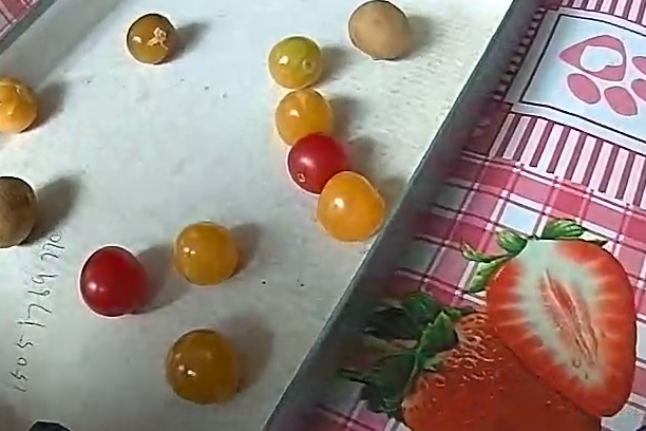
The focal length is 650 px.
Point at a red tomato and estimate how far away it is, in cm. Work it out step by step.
Pixel: (113, 278)
Opposite edges: (114, 246), (114, 316)
Size in the image = 316 - 246 = 70 px
Physical size ≈ 2.2 cm
Distance = focal length * physical size / size in the image = 650 * 2.2 / 70 = 20.4 cm
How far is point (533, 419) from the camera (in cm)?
17.8
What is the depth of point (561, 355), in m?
0.19
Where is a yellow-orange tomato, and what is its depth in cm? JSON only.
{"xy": [13, 106], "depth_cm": 25.4}
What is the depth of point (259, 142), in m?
0.24
